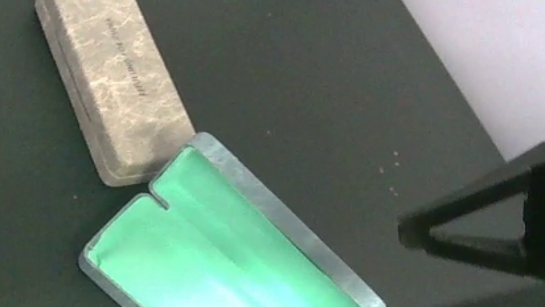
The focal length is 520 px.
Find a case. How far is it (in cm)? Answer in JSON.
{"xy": [126, 99], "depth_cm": 34.2}
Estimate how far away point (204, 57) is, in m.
0.45
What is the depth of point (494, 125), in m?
0.73
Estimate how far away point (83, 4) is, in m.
0.36
